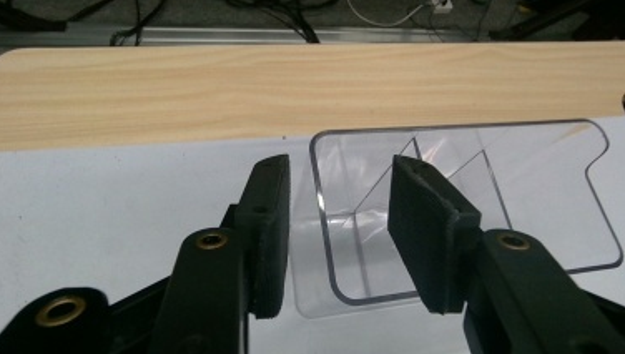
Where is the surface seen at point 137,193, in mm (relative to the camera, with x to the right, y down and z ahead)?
(-104, 10, 215)

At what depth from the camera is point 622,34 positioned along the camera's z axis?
1123mm

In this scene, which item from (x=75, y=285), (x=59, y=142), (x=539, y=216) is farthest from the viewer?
(x=59, y=142)

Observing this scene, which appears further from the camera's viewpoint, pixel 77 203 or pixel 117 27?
pixel 117 27

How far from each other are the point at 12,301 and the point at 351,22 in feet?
3.753

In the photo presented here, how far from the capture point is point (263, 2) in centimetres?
111.9

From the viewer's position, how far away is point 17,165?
0.211 meters

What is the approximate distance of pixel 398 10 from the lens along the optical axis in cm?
120.1

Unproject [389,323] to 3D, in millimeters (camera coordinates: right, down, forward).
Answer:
(44, 84, 205)

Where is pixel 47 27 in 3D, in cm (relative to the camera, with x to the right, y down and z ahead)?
(-70.0, -39.5, 95.9)

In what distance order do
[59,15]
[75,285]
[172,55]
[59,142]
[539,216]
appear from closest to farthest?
[75,285] < [539,216] < [59,142] < [172,55] < [59,15]

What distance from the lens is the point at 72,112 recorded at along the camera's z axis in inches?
9.88

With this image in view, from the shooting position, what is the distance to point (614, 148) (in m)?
0.280

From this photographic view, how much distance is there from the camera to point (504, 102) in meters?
0.310

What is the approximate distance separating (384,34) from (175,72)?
1006 mm

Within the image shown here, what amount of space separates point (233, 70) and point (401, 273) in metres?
0.195

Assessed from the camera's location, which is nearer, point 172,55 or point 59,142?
point 59,142

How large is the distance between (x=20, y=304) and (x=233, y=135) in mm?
154

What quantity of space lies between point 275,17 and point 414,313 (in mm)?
1071

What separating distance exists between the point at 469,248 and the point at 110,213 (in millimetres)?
199

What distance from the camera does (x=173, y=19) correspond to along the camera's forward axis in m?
1.039

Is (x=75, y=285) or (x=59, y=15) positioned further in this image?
(x=59, y=15)

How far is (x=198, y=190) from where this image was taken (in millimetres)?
221
